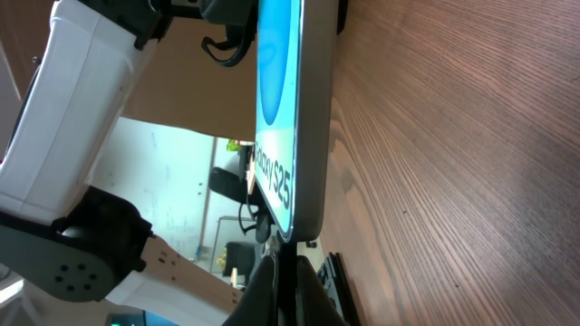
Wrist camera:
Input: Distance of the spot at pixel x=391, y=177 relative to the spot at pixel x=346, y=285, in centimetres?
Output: ~20.0 centimetres
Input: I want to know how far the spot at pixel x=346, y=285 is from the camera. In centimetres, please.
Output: ~47.9 centimetres
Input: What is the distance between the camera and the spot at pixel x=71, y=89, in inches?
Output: ~8.1 inches
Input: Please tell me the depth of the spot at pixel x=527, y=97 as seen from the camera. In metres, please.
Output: ~0.243 metres
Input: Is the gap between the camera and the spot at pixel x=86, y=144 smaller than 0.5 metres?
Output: Yes
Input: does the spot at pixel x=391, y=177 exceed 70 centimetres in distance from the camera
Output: No
